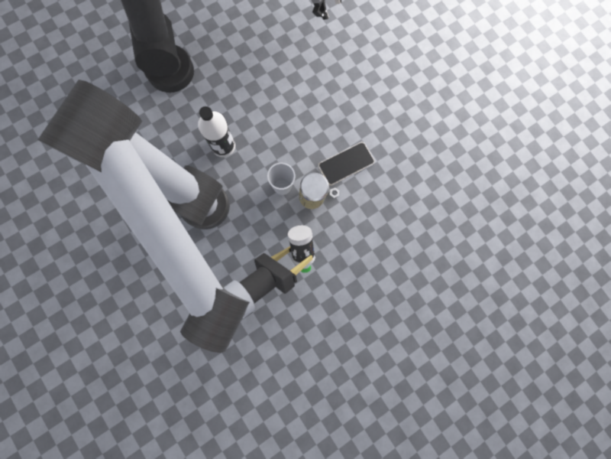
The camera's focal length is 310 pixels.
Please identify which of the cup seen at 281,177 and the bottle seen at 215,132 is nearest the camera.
bottle
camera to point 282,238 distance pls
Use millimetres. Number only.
883
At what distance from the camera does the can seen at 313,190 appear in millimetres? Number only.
793
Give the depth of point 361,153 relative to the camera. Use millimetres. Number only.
921
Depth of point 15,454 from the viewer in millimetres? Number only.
777
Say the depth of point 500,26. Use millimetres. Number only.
1013
